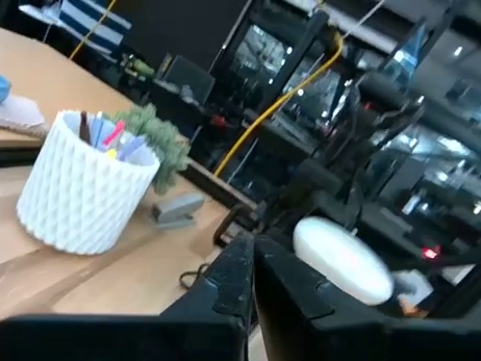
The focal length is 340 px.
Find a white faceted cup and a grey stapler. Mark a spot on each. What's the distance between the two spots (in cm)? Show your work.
White faceted cup: pixel (85, 187), depth ~ 32.4 cm
Grey stapler: pixel (173, 211), depth ~ 52.5 cm
Gap in the image plane ~ 7.1 cm
Depth gap = 52.5 - 32.4 = 20.1 cm
Distance = sqrt(gap in the image plane**2 + depth gap**2) = sqrt(7.1**2 + 20.1**2) = 21.3 cm
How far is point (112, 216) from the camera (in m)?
0.356
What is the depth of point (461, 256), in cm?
65.7
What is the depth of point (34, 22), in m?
2.470
